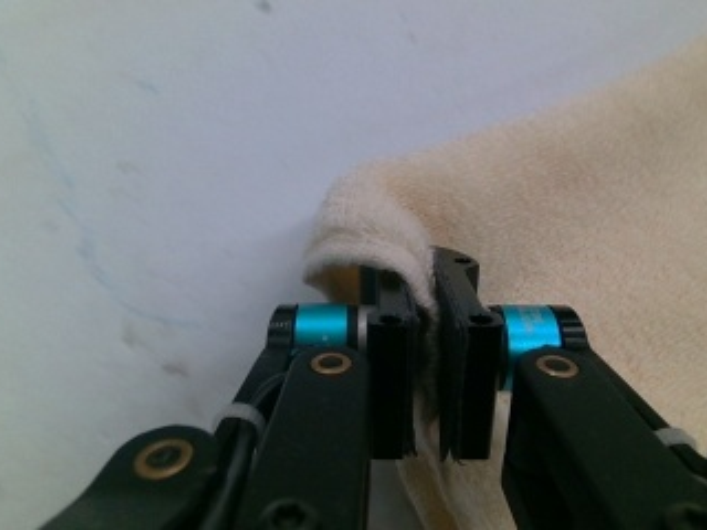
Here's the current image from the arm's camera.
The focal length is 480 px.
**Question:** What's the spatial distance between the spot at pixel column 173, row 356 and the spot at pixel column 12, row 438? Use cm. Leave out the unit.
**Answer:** 4

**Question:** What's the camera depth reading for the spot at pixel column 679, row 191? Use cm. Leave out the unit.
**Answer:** 15

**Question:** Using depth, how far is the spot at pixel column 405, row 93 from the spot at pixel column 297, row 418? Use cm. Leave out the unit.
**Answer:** 13

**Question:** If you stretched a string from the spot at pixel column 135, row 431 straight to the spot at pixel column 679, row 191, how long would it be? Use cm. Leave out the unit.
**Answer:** 17

